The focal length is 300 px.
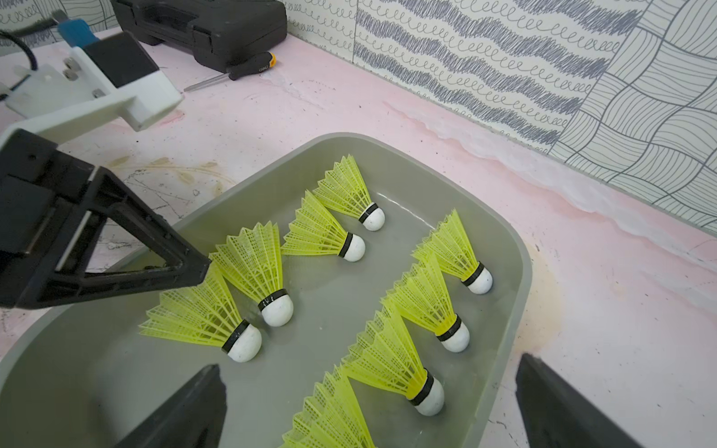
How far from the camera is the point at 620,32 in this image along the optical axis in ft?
1.199

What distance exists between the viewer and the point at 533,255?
0.355m

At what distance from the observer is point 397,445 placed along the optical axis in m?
0.232

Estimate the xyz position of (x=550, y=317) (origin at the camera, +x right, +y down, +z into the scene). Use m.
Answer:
(0.198, 0.089, 0.310)

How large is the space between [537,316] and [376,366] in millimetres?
192

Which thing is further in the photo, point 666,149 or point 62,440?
point 666,149

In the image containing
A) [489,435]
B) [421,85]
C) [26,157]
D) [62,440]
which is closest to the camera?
[26,157]

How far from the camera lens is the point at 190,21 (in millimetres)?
498

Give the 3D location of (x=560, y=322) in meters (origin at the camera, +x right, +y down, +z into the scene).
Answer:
(0.207, 0.093, 0.309)

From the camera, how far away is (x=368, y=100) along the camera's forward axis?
20.28 inches

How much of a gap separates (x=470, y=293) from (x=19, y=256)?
31.8 cm

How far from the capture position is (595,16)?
37.0 cm

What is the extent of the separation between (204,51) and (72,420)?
1.559 ft

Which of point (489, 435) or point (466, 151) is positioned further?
point (466, 151)

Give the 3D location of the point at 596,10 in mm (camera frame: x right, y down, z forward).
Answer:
(309, -258, 366)

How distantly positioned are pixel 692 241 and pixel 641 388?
0.257 metres

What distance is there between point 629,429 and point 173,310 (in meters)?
0.379

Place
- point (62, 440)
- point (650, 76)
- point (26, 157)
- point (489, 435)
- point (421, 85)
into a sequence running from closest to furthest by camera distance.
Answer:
1. point (26, 157)
2. point (62, 440)
3. point (489, 435)
4. point (650, 76)
5. point (421, 85)

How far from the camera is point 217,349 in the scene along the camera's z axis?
260 millimetres

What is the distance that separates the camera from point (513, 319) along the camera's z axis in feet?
0.770

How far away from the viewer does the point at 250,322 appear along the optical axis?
0.904 feet

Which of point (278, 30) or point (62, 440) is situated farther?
point (278, 30)

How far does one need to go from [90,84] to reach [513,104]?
0.534 meters
